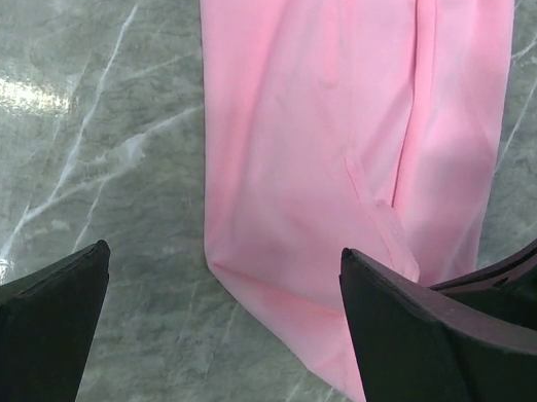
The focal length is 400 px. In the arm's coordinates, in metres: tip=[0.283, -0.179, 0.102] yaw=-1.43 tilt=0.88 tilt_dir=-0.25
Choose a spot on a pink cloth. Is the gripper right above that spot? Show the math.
Pink cloth: pixel (356, 71)
Spot straight below the gripper: (165, 225)
Error right in the image ≈ 0.125 m
Error up in the image ≈ 0.097 m
Image right, in the arm's axes = (cos(yaw), sin(yaw)) = (cos(-1.43), sin(-1.43)) = (0.140, -0.990)
Image up, in the arm's axes = (-sin(yaw), cos(yaw)) = (0.990, 0.140)
Move = error right × image right + error up × image up = 0.125 × (0.140, -0.990) + 0.097 × (0.990, 0.140) = (0.114, -0.110) m
New position = tip + move = (0.283, -0.179) + (0.114, -0.110) = (0.397, -0.289) m
Distance to move = √(0.114² + (-0.110)²) = 0.158 m
Lined up (within 0.02 m)? 0.158 ≥ 0.02, so no
